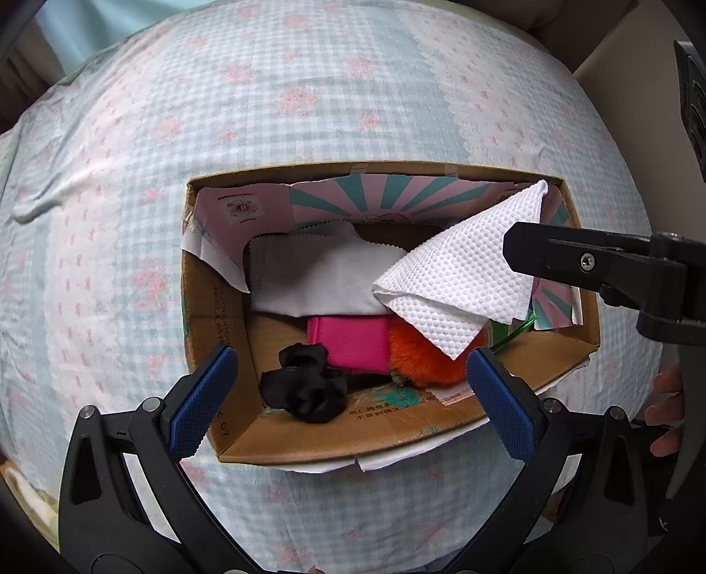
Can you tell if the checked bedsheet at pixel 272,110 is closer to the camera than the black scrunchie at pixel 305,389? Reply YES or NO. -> NO
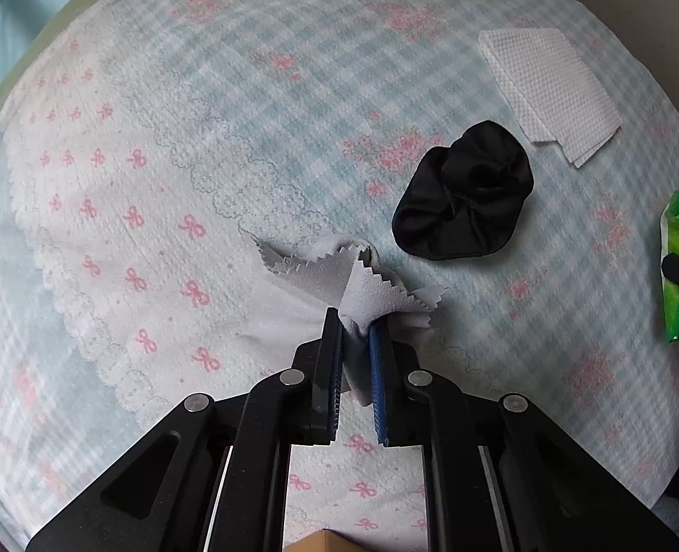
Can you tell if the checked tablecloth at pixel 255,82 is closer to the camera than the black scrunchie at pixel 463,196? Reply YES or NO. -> NO
